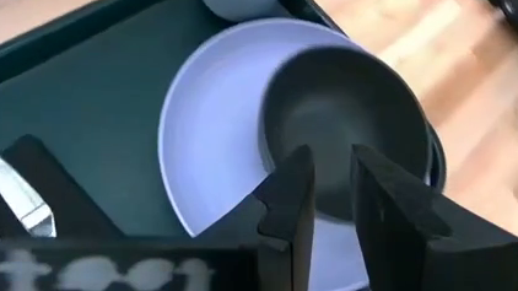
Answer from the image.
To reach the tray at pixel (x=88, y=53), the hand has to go left.
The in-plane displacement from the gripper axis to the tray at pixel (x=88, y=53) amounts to 204 millimeters to the left and 32 millimeters down.
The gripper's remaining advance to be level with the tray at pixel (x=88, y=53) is 255 millimeters.
